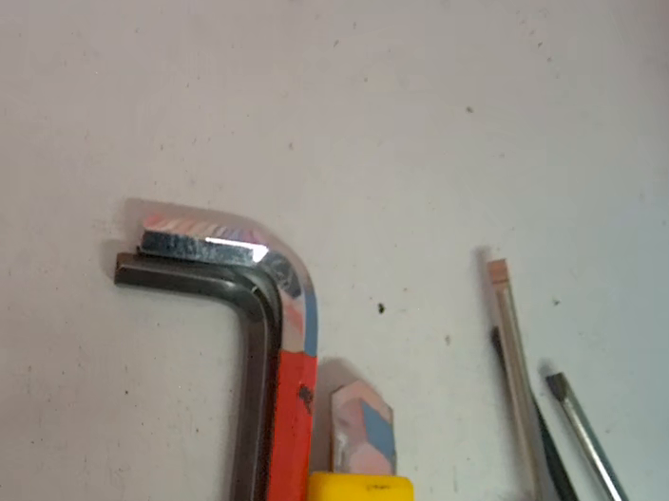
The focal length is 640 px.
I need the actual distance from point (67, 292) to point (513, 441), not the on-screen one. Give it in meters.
0.133

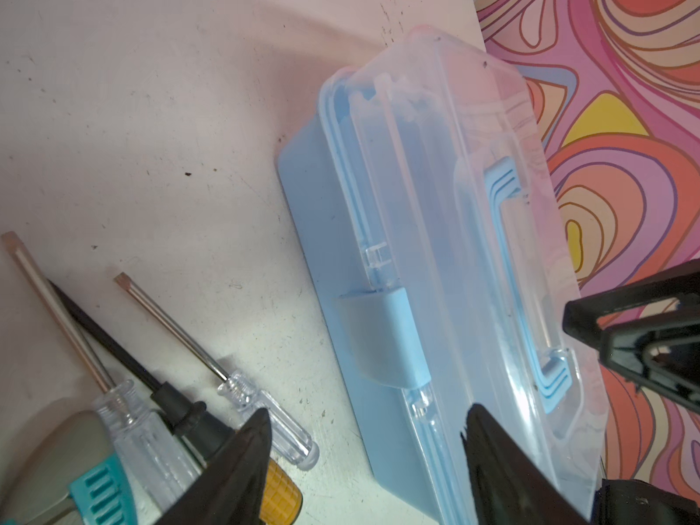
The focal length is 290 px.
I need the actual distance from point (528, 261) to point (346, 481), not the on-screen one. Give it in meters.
0.181

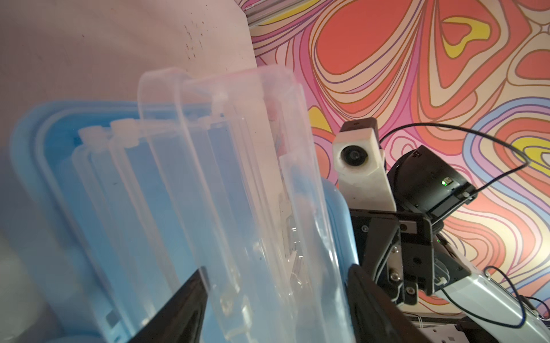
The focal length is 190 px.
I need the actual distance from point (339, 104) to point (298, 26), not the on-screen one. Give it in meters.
0.254

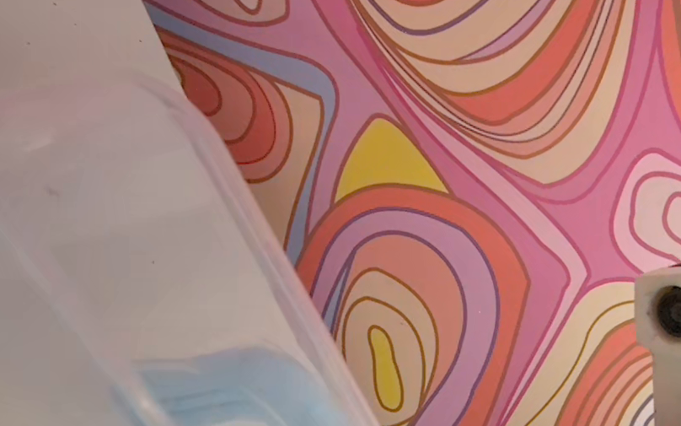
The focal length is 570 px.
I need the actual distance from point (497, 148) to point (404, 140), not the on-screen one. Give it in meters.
0.092

